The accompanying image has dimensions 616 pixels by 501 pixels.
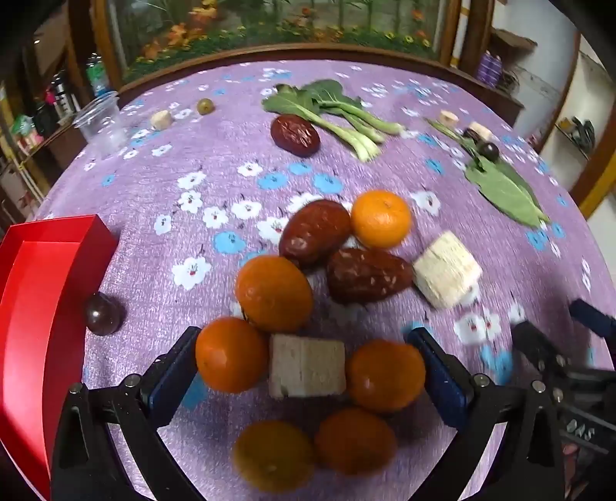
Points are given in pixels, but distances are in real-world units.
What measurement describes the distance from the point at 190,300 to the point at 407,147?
22.9 centimetres

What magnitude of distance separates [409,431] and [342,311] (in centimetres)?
7.4

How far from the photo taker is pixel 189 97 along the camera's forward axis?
0.308m

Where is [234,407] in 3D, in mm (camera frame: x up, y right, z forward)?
(-70, -35, 94)

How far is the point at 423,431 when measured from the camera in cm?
8.4

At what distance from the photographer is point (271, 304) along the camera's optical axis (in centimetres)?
9.1

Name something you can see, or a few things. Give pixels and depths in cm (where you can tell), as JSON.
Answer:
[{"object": "purple flowered cloth", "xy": [216, 185], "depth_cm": 17.2}, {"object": "clear plastic cup", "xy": [102, 123]}, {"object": "white block", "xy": [447, 270], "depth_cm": 10.1}, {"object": "red box", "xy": [42, 308]}, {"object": "dark plum", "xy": [102, 314]}, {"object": "beige cube", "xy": [306, 366], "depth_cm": 7.9}]

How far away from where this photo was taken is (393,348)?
0.085m

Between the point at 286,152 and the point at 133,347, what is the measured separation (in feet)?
0.626

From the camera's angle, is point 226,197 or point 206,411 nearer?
point 206,411

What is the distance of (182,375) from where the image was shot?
0.078m

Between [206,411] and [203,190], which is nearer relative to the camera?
[206,411]

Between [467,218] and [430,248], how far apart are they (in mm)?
91

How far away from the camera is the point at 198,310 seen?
0.119 m

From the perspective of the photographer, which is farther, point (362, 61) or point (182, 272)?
point (362, 61)

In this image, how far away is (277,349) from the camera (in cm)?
8.4

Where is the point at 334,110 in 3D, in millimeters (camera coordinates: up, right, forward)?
(175, 32, 236)

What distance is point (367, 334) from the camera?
114 mm
